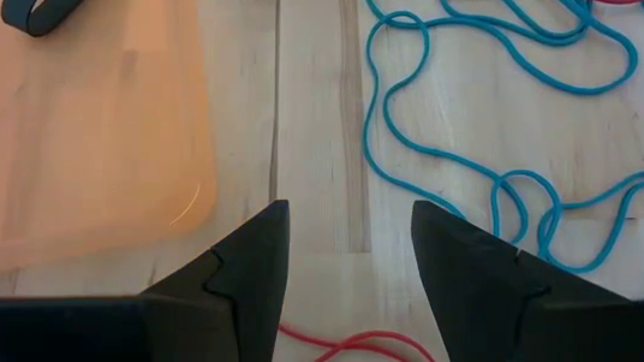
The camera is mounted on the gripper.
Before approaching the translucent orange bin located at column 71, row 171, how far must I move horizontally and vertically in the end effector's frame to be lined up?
13.3 cm to the left, 2.1 cm down
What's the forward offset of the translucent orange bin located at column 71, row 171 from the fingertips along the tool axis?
8.0 cm
